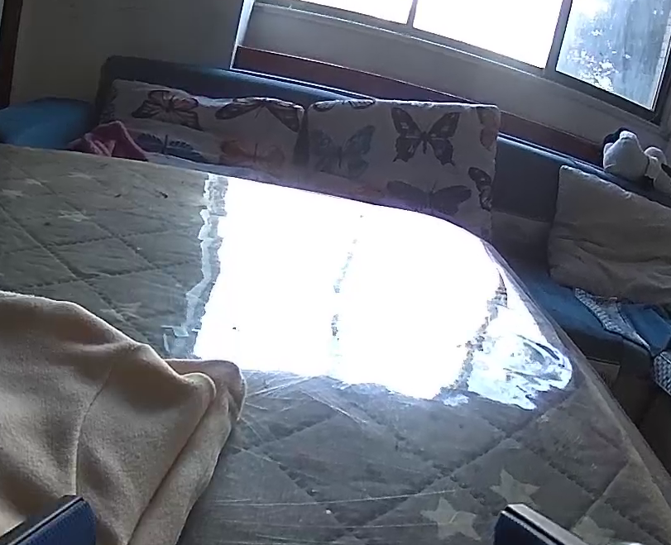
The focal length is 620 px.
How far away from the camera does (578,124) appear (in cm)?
265.6

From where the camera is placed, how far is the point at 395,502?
0.21 meters

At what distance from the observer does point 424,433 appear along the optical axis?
10.00 inches

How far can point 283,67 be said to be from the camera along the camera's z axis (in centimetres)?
213.4

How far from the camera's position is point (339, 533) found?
18.6 centimetres

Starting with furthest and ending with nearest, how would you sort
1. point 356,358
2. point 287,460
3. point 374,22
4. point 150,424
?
point 374,22
point 356,358
point 287,460
point 150,424

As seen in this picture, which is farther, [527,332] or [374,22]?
[374,22]

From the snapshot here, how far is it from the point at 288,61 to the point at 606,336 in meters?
1.41

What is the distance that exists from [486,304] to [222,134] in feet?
4.79

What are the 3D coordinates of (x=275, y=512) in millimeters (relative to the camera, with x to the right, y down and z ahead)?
(-19, 78, 189)

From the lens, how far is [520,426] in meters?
0.28

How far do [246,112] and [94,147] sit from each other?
0.49 metres

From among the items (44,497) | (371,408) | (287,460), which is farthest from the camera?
(371,408)

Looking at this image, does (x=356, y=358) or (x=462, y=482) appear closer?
(x=462, y=482)

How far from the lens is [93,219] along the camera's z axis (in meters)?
0.41

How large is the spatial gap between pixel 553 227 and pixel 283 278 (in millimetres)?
1776

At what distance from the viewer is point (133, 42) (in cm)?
186.7

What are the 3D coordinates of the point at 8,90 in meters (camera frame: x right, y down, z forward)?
(-1.109, -0.673, 1.859)

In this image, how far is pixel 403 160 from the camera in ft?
6.02

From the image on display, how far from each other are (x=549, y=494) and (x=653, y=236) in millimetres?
1975

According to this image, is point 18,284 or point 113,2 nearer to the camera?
point 18,284

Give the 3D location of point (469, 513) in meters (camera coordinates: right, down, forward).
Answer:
(0.051, 0.087, 0.211)

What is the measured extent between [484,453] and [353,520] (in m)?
0.08
